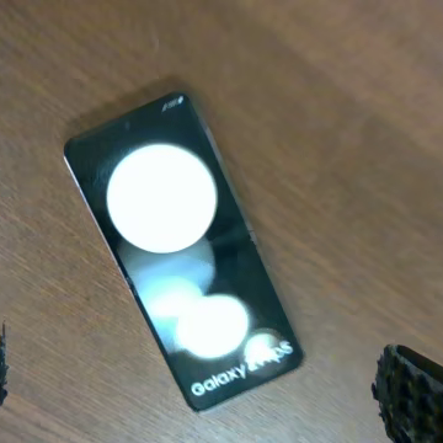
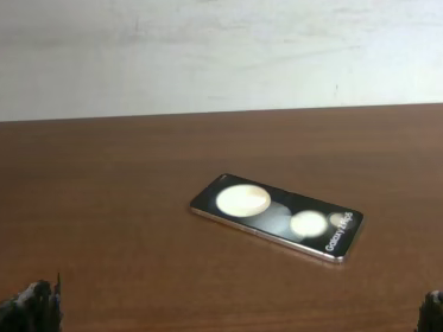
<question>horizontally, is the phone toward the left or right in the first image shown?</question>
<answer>left</answer>
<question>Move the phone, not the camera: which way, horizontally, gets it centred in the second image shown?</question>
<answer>left</answer>
